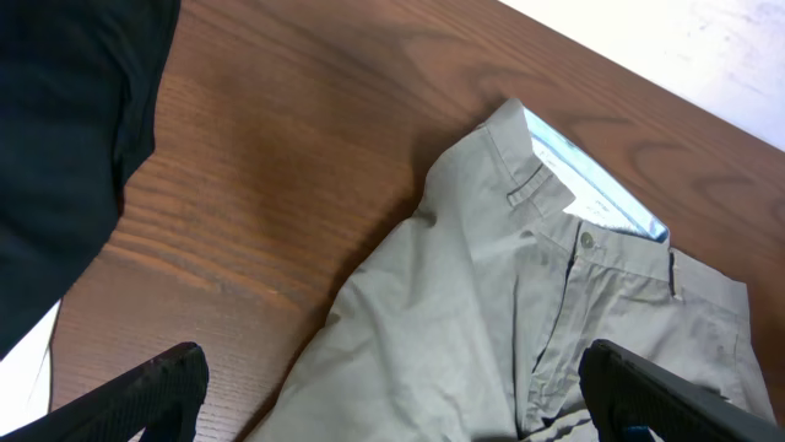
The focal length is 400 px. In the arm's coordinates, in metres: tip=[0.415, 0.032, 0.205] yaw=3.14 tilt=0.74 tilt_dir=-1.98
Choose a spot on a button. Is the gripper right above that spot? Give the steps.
Button: at (586, 241)
Spot straight below the gripper: (293, 325)
Gap right in the image ≈ 0.267 m
Gap up in the image ≈ 0.076 m
Image right, in the arm's axes = (cos(yaw), sin(yaw)) = (cos(3.14), sin(3.14)) = (-1.000, 0.002)
Image up, in the arm's axes = (-sin(yaw), cos(yaw)) = (-0.002, -1.000)
Move = gap right * image right + gap up * image up = 0.267 * (-1.000, 0.002) + 0.076 * (-0.002, -1.000) = (-0.267, -0.075) m
New position = tip + move = (0.415, 0.032) + (-0.267, -0.075) = (0.148, -0.043) m
Distance to move = sqrt((-0.267)^2 + (-0.075)^2) = 0.277 m
Lined up (within 0.02 m)? 0.277 >= 0.02, so no
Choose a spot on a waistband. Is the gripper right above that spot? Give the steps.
Waistband: at (626, 252)
Spot straight below the gripper: (293, 325)
Gap right in the image ≈ 0.308 m
Gap up in the image ≈ 0.067 m
Image right, in the arm's axes = (cos(yaw), sin(yaw)) = (cos(3.14), sin(3.14)) = (-1.000, 0.002)
Image up, in the arm's axes = (-sin(yaw), cos(yaw)) = (-0.002, -1.000)
Move = gap right * image right + gap up * image up = 0.308 * (-1.000, 0.002) + 0.067 * (-0.002, -1.000) = (-0.308, -0.066) m
New position = tip + move = (0.415, 0.032) + (-0.308, -0.066) = (0.107, -0.034) m
Distance to move = sqrt((-0.308)^2 + (-0.066)^2) = 0.315 m
Lined up (within 0.02 m)? 0.315 >= 0.02, so no
